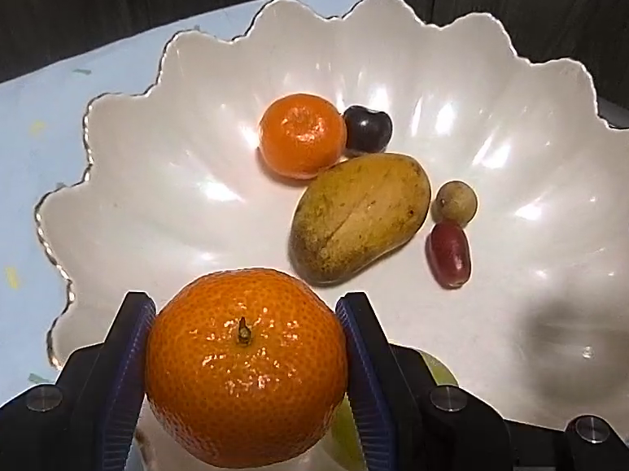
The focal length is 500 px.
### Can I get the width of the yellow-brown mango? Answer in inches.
2 in

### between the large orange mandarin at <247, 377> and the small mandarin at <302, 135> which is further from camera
The small mandarin

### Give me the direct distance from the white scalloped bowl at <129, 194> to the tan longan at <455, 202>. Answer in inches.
6 in

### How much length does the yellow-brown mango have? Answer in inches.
3 in

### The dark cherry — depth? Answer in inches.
10 in

